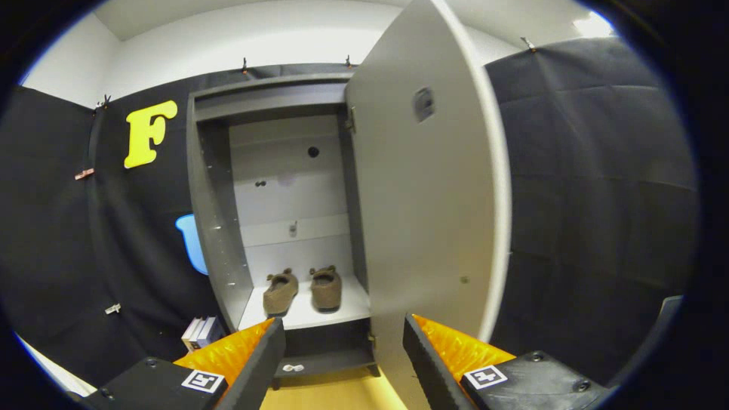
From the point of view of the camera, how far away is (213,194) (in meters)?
0.472

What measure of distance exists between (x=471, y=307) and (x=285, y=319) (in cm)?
43.7

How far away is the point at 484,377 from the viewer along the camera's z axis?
0.061m

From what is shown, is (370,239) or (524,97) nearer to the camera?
(370,239)

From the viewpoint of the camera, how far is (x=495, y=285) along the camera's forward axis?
176 mm

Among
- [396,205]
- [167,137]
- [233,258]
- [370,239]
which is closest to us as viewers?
[396,205]

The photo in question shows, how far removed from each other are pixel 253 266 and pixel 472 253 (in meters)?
0.671

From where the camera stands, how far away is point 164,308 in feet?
2.163

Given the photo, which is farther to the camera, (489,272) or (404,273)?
(404,273)

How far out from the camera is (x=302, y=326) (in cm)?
46.2

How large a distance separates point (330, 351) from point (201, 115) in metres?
0.755

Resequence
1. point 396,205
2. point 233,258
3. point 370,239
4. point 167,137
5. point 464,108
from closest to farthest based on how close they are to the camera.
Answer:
point 464,108, point 396,205, point 370,239, point 233,258, point 167,137

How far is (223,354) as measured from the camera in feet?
0.267

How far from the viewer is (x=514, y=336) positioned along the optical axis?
0.798m

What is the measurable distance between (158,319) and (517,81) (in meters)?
1.797

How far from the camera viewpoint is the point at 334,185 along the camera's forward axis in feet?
2.453

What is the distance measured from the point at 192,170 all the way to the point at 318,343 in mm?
637

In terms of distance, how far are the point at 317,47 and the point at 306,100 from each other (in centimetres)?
70.3

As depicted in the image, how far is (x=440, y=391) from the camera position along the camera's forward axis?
6.9cm

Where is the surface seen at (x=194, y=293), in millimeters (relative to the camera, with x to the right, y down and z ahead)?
(-637, 375, 714)

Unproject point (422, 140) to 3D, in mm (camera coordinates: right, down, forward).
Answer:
(61, -77, 244)

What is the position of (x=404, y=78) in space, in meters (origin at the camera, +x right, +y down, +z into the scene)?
(0.048, -0.164, 0.244)

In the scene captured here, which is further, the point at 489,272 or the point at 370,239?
the point at 370,239
